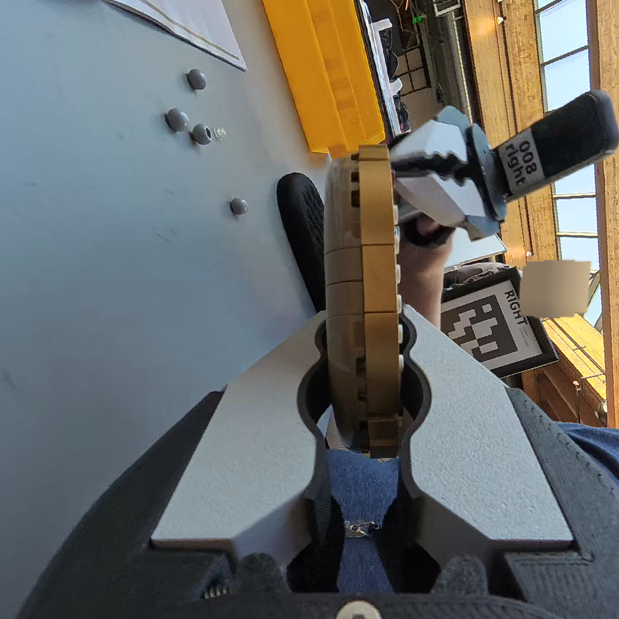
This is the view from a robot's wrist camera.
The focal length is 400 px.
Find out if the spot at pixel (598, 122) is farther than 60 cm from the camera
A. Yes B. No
B. No
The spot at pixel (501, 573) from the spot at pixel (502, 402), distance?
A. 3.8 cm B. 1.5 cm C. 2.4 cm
A. 3.8 cm
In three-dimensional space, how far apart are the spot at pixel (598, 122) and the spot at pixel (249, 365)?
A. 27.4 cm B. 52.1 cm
A. 27.4 cm
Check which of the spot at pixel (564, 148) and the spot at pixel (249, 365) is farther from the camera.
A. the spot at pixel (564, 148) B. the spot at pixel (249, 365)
A. the spot at pixel (564, 148)
